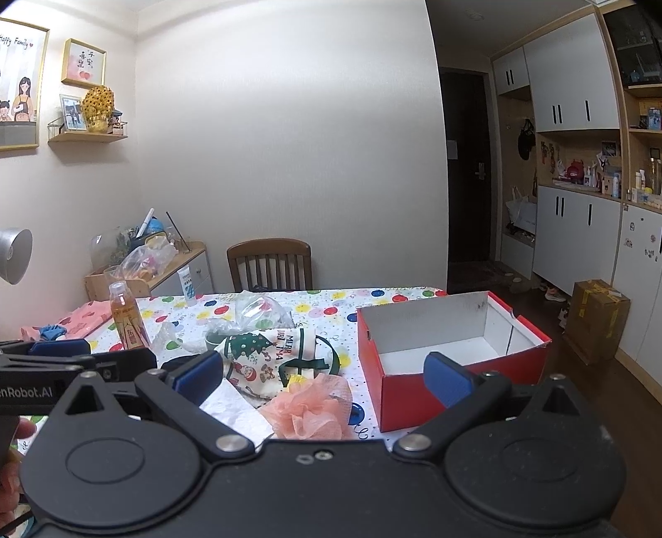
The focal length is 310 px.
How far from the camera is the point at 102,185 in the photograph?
1095 millimetres

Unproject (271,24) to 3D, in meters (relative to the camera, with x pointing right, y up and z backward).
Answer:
(-0.296, 1.262, -1.205)

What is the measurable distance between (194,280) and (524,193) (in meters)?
3.099

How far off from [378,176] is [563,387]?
1.478 m

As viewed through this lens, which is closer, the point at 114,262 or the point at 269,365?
the point at 269,365

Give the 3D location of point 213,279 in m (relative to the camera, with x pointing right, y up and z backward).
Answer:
(-0.640, -0.052, -1.615)

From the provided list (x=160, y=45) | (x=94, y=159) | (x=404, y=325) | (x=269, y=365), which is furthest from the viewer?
(x=160, y=45)

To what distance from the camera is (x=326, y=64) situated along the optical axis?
128.3 centimetres

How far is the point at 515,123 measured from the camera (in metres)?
2.563

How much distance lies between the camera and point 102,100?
0.881 metres

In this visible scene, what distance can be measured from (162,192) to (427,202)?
1.394 m

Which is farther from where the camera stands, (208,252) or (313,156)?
(208,252)

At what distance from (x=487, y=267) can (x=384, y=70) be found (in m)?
2.360

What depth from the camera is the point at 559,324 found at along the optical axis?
178.2 cm

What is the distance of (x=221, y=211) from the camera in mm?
1502

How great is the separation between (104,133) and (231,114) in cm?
63.2

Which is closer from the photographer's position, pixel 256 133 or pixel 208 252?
pixel 256 133

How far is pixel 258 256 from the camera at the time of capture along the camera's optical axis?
5.113 ft

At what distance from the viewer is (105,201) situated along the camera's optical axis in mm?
1129

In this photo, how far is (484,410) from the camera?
66mm

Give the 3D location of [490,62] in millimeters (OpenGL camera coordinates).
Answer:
(1672, 2172, -2391)

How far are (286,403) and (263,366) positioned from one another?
0.453 ft

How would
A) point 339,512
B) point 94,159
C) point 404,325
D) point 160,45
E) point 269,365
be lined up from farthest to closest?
point 160,45 > point 94,159 > point 404,325 > point 269,365 > point 339,512
